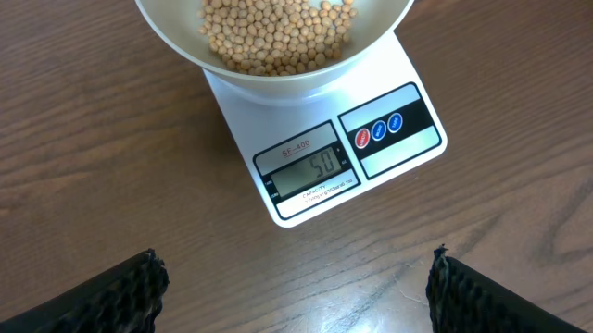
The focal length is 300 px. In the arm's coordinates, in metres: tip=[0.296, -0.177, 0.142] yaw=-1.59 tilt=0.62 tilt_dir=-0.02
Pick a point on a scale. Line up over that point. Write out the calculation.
Scale: pixel (328, 140)
Where the gripper would land: (297, 239)
Offset right in the picture ~ 0.024 m
Offset up in the picture ~ 0.076 m
Picture right, in the arm's axes = (cos(yaw), sin(yaw)) = (cos(-1.59), sin(-1.59)) = (-0.019, -1.000)
Picture up, in the arm's axes = (-sin(yaw), cos(yaw)) = (1.000, -0.019)
Move = offset right * picture right + offset up * picture up = 0.024 * (-0.019, -1.000) + 0.076 * (1.000, -0.019) = (0.076, -0.025) m
Target = tip + move = (0.296, -0.177) + (0.076, -0.025) = (0.372, -0.202) m
Length of the move = sqrt(0.076**2 + (-0.025)**2) = 0.080 m
Lined up already (within 0.02 m)? 0.080 >= 0.02, so no
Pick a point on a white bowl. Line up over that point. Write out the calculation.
White bowl: pixel (170, 14)
Where the gripper would land: (297, 239)
Offset right in the picture ~ -0.082 m
Offset up in the picture ~ 0.144 m
Picture right, in the arm's axes = (cos(yaw), sin(yaw)) = (cos(-1.59), sin(-1.59)) = (-0.019, -1.000)
Picture up, in the arm's axes = (-sin(yaw), cos(yaw)) = (1.000, -0.019)
Move = offset right * picture right + offset up * picture up = -0.082 * (-0.019, -1.000) + 0.144 * (1.000, -0.019) = (0.146, 0.079) m
Target = tip + move = (0.296, -0.177) + (0.146, 0.079) = (0.442, -0.098) m
Length of the move = sqrt(0.146**2 + 0.079**2) = 0.166 m
Lined up already (within 0.02 m)? 0.166 >= 0.02, so no
